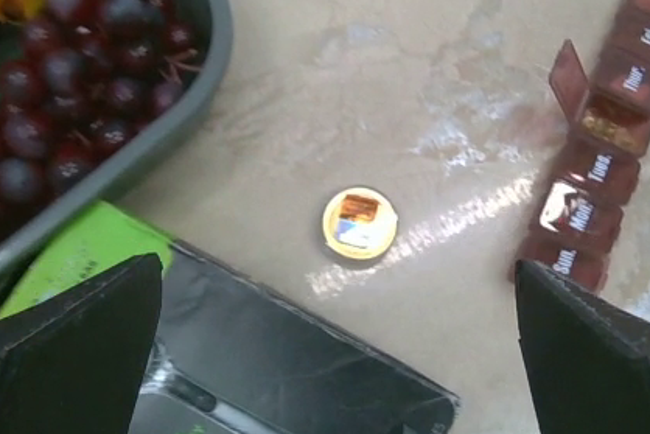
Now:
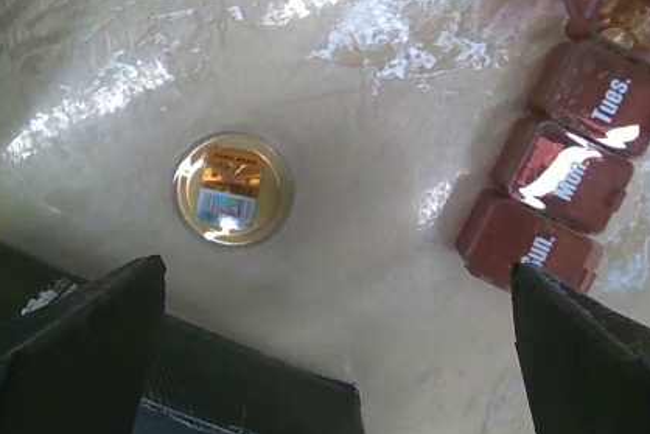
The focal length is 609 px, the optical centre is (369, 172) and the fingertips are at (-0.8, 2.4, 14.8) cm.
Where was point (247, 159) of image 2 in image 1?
[368, 201]
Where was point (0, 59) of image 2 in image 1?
[221, 147]
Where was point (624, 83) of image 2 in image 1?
[606, 158]
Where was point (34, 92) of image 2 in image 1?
[238, 166]
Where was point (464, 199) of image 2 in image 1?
[511, 245]
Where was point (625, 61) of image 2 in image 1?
[605, 146]
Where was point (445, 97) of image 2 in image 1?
[492, 178]
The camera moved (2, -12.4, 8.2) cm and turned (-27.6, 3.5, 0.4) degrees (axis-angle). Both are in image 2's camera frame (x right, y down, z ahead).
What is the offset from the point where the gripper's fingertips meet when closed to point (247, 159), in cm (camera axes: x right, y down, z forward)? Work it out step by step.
In image 1: (368, 201)
Lens distortion: small
With the camera's turn undone = (368, 201) rotated by (27.6, -3.5, -0.4) degrees = (327, -111)
Disparity in y = -111 - 159 = -270 px
Pixels from centre = -111 - 172 = -283 px
Depth = (focal length · move down - pixels from centre · move ahead) / disparity = (609 · (-12.4) - (-283) · 8.2) / (-270) = (-7551.6 - (-2320.6)) / (-270) = -5231 / (-270) = 19.4 cm
Right of the camera = (x - centre x) · depth / focal length = (247 - 369) · 19.4 / 609 = -3.9 cm
Down from the camera = (y - centre y) · depth / focal length = (159 - 172) · 19.4 / 609 = -0.4 cm
From the fingertips = (right, down, depth) - fingertips = (-3.9, -0.4, 19.4) - (-0.8, 2.4, 14.8) = (-3.1, -2.8, 4.6) cm
Between the fingers? no
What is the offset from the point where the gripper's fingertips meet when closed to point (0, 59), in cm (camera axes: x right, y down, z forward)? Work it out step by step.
In image 1: (221, 147)
Lens distortion: small
With the camera's turn undone = (221, 147) rotated by (27.6, -3.5, -0.4) degrees = (153, -181)
Disparity in y = -181 - 59 = -240 px
Pixels from centre = -181 - 172 = -353 px
Depth = (focal length · move down - pixels from centre · move ahead) / disparity = (609 · (-12.4) - (-353) · 8.2) / (-240) = (-7551.6 - (-2894.6)) / (-240) = -4657 / (-240) = 19.4 cm
Right of the camera = (x - centre x) · depth / focal length = (0 - 369) · 19.4 / 609 = -11.8 cm
Down from the camera = (y - centre y) · depth / focal length = (59 - 172) · 19.4 / 609 = -3.6 cm
From the fingertips = (right, down, depth) - fingertips = (-11.8, -3.6, 19.4) - (-0.8, 2.4, 14.8) = (-11.0, -6.0, 4.6) cm
Between the fingers? no
